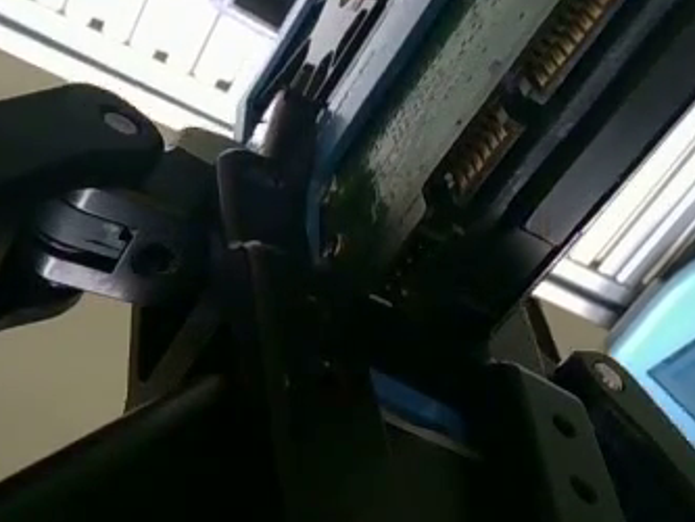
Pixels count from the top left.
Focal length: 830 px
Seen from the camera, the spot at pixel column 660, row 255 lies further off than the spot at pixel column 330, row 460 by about 48.2 cm.
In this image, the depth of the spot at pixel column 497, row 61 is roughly 9.9 cm.
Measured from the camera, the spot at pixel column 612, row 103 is 9.5 cm away.
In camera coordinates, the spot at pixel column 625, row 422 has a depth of 11.4 cm.
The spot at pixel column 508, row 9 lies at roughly 10.1 cm from the camera.
